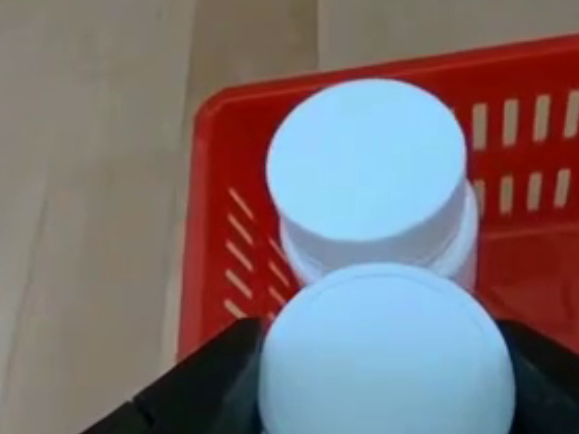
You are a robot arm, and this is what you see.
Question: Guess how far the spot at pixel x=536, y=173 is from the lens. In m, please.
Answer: 0.176 metres.

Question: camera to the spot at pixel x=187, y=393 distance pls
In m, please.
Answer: 0.077 metres.

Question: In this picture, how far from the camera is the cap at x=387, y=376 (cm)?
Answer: 9.1 centimetres.

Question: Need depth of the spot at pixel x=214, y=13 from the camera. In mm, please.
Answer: 259 millimetres.

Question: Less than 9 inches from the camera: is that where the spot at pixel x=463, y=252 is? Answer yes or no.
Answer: Yes.

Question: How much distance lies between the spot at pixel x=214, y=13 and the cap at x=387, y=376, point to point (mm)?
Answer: 200 millimetres.

